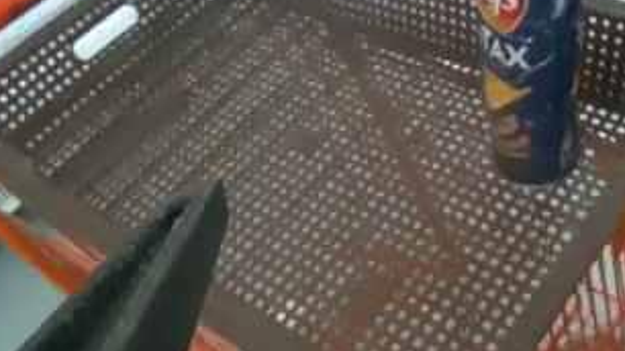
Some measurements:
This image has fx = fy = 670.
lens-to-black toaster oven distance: No black toaster oven visible.
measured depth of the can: 0.39m.
